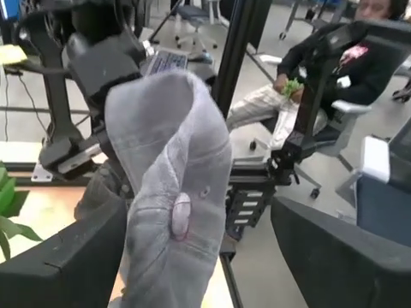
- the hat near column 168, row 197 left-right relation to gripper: left
